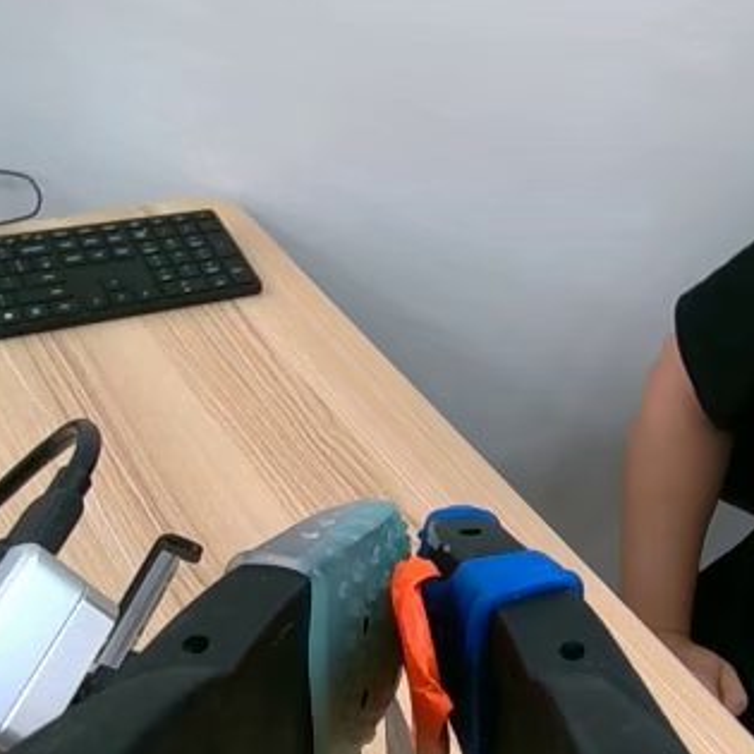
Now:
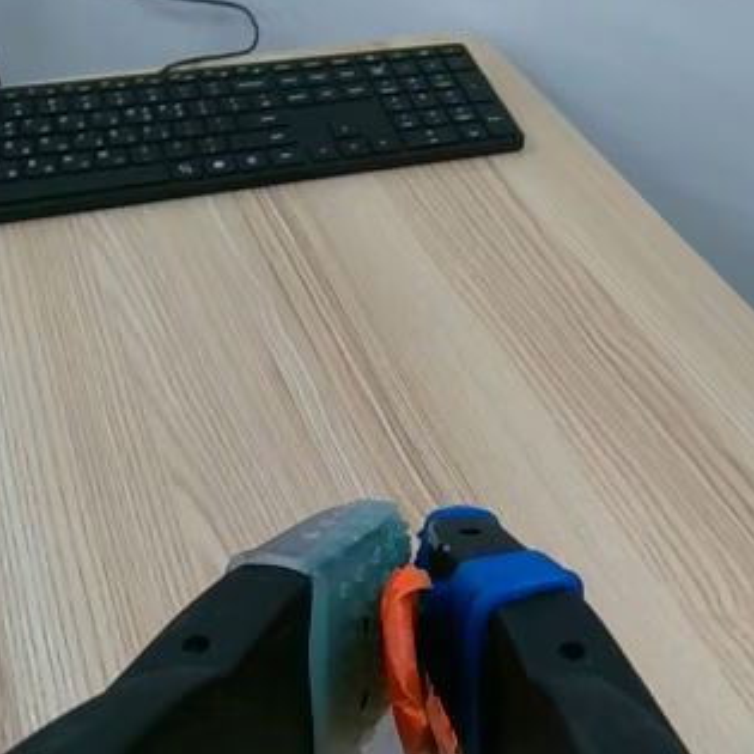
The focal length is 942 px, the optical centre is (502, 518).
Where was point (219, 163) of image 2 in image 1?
[8, 315]
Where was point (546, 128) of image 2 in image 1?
[281, 275]
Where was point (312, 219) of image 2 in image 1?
[88, 356]
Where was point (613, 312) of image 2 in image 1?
[328, 417]
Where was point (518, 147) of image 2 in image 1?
[257, 291]
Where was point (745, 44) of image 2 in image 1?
[436, 205]
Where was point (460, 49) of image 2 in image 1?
[210, 214]
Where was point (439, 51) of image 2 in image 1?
[192, 216]
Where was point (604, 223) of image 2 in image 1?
[324, 349]
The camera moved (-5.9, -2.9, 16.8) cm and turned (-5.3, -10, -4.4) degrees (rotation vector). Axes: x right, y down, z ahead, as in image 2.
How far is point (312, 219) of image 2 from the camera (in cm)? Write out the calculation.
Match in image 1: (88, 356)
Lens distortion: small
Without the rotation = (88, 356) rotated by (5.3, 10, 4.4) degrees = (281, 252)
Shift in y = 252 - 219 = 33 px
Pixels from centre = 252 - 518 = -266 px
Depth = (focal length * move down - pixels from centre * move ahead) / shift = (942 * (-2.9) - (-266) * 16.8) / 33 = (-2731.8 - (-4468.8)) / 33 = 1737 / 33 = 52.6 cm
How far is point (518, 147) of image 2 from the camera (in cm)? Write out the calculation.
Match in image 1: (257, 291)
Lens distortion: small
Without the rotation = (257, 291) rotated by (5.3, 10, 4.4) degrees = (443, 192)
Shift in x = 443 - 518 = -75 px
Pixels from centre = 443 - 502 = -59 px
Depth = (focal length * move right - pixels from centre * move ahead) / shift = (942 * (-5.9) - (-59) * 16.8) / (-75) = (-5557.8 - (-991.2)) / (-75) = -4566.6 / (-75) = 60.9 cm
